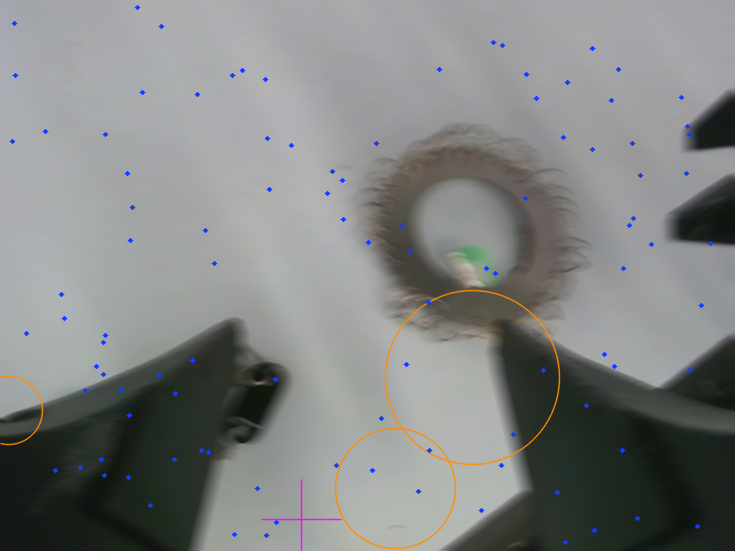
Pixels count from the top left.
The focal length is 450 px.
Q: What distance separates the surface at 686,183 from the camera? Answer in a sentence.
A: It's about 38.5cm away.
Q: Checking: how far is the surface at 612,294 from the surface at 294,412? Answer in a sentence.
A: It comes to 24.9cm.
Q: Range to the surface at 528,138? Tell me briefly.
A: 36.0cm from the camera.
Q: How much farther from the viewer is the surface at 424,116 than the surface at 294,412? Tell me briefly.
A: Close to 7.7cm.
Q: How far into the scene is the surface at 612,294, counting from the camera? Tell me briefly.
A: 33.9cm from the camera.
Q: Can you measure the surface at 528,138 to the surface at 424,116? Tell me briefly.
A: Somewhere around 8.9cm.
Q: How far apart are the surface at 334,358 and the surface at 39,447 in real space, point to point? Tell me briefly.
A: About 22.3cm.
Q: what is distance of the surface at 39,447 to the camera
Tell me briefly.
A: Roughly 6.0cm.
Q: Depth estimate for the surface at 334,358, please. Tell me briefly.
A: Approximately 28.1cm.
